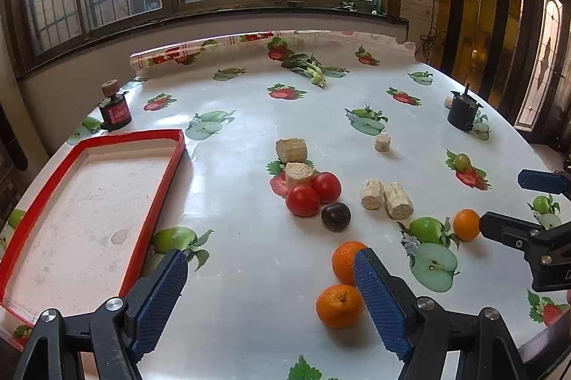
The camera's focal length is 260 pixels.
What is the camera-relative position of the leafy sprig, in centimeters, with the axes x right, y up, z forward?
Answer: (9.4, 27.4, 56.0)
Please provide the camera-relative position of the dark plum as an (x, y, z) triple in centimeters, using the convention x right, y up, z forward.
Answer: (6.2, -3.2, 23.4)
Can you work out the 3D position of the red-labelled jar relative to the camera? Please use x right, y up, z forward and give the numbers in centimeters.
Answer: (-29.2, 13.7, 40.5)
